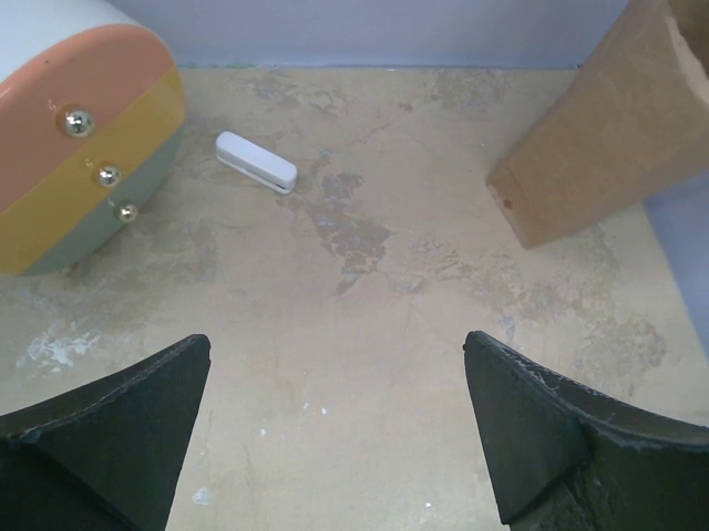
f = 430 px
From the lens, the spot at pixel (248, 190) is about 0.547 meters away.
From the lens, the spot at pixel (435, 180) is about 0.633 meters away.
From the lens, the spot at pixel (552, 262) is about 0.652 meters away.
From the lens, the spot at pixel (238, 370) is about 0.484 meters away.
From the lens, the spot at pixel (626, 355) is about 0.642 meters away.
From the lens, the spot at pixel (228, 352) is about 0.486 meters away.
